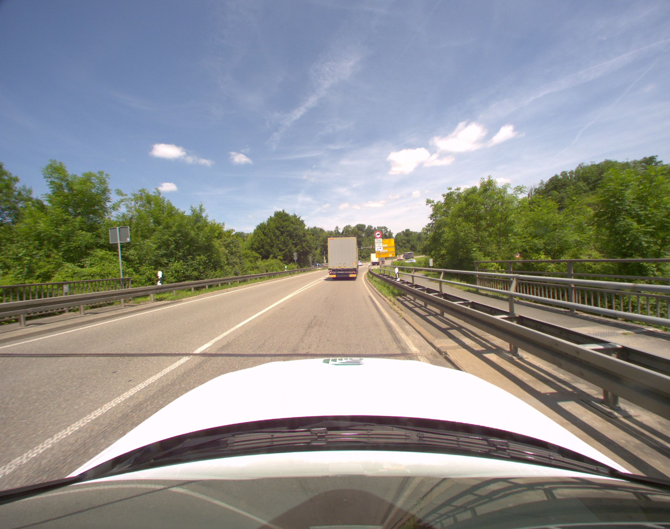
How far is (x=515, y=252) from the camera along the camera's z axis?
12609mm

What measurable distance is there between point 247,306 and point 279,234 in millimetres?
32763

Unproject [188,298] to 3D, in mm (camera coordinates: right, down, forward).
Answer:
(-6703, 1536, 11088)

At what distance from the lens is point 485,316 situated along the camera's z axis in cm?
372

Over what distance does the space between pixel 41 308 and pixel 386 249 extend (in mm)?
36461

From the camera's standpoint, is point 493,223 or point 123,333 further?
point 493,223

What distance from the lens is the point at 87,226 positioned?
11.8 meters

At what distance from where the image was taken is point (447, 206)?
20.6 metres

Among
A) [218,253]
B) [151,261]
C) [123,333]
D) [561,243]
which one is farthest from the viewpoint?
[218,253]

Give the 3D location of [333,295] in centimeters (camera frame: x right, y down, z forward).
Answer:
(-29, 154, 1216)

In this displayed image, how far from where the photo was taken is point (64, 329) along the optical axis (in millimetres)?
6103

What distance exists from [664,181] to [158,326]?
565 inches

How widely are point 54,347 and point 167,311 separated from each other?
360cm

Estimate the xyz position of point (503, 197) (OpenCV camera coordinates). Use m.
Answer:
(8.03, -3.17, 12.27)

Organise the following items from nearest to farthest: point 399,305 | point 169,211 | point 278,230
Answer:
point 399,305, point 169,211, point 278,230

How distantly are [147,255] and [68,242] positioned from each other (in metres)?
3.11

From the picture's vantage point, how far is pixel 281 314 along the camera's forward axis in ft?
25.2

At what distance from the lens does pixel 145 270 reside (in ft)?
42.9

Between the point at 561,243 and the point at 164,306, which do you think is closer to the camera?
the point at 164,306

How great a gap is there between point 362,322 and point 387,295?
4437mm

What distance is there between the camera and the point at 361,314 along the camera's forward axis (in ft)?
24.3

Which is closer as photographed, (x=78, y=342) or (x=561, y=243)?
(x=78, y=342)

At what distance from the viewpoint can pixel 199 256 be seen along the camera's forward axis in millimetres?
17335
